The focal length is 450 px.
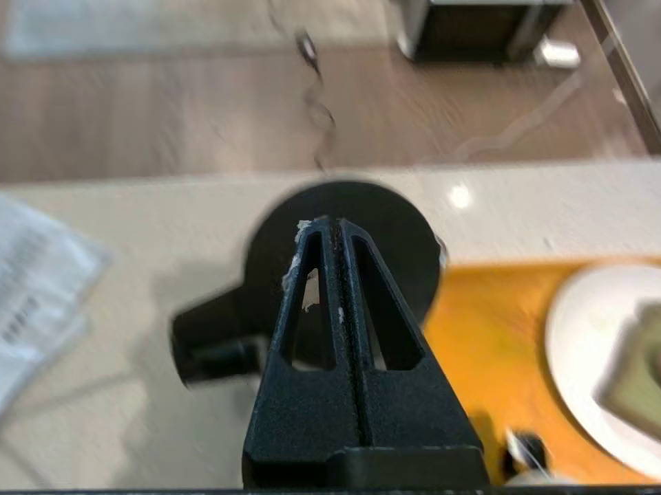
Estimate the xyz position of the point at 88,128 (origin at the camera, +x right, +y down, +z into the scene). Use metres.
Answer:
(-0.891, -0.440, 1.552)

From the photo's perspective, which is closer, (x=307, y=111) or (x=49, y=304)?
(x=49, y=304)

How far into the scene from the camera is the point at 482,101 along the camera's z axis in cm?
170.3

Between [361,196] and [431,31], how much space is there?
1.509 metres

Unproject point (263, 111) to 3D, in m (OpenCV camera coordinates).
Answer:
(-0.253, -0.504, 1.627)

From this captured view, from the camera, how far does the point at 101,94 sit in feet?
5.316

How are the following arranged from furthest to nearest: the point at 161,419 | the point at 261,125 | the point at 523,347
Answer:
the point at 261,125, the point at 523,347, the point at 161,419

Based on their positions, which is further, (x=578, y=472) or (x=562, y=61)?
(x=562, y=61)

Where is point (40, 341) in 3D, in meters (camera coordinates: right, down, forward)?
(-0.290, 0.094, 0.415)

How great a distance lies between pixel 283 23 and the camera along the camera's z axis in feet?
5.969

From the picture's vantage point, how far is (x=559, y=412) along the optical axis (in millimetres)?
441

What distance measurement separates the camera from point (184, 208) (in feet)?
1.624

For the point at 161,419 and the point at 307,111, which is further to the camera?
the point at 307,111

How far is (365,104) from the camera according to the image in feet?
5.454

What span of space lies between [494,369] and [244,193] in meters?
0.326

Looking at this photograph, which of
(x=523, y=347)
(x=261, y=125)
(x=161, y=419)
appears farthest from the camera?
(x=261, y=125)

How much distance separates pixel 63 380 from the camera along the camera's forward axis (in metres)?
0.411

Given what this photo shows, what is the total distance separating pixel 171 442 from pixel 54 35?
1.982m

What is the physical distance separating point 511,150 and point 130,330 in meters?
1.509

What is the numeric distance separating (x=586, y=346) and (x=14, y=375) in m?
0.560

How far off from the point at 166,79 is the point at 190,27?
0.962 ft

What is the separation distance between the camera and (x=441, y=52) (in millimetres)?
1658

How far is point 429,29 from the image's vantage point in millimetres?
1556
